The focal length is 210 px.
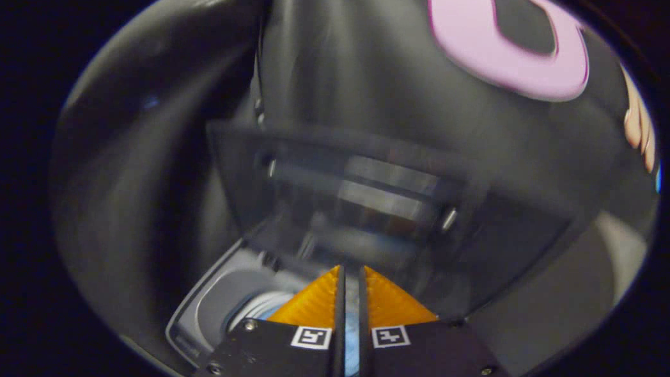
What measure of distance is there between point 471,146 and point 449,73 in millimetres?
134

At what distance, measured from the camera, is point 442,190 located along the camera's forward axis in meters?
0.117

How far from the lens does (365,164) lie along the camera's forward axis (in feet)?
0.428

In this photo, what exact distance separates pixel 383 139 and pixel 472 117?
0.151 metres

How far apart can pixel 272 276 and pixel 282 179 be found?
16.6 cm

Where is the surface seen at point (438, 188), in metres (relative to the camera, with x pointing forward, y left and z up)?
(0.117, -0.063, 0.000)

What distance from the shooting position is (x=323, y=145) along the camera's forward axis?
138 millimetres

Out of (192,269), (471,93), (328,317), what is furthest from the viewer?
(192,269)

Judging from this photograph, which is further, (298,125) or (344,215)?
(298,125)

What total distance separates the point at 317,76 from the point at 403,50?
5.88 inches

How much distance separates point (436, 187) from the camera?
0.117m

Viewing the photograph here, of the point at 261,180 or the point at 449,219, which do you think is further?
the point at 261,180

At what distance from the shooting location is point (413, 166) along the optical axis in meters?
0.118

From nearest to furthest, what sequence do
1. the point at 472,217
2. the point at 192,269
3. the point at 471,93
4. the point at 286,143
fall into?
1. the point at 472,217
2. the point at 286,143
3. the point at 471,93
4. the point at 192,269

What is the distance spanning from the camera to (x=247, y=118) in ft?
1.162

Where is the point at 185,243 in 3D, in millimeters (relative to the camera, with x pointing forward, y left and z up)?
(307, 285, -113)

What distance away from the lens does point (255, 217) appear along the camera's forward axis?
0.752 feet

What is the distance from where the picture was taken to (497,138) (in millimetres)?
238

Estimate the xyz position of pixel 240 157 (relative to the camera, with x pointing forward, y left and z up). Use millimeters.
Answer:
(183, 91, 34)

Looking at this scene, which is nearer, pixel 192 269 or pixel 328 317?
pixel 328 317

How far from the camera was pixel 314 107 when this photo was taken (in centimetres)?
34.0

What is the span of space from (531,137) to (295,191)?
340 millimetres

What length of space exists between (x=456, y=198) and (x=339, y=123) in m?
0.281
